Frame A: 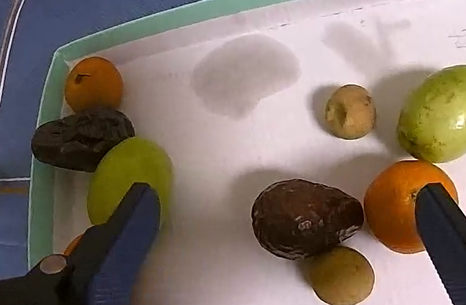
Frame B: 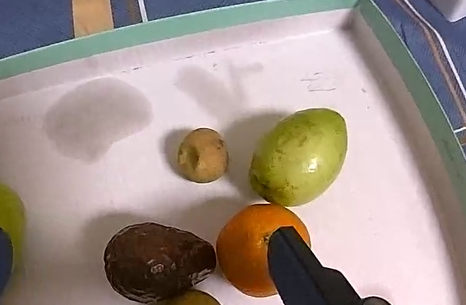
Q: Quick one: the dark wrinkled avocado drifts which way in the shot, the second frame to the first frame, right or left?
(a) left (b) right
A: (b)
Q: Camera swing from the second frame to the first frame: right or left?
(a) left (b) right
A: (a)
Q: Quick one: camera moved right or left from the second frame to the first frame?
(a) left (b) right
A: (a)
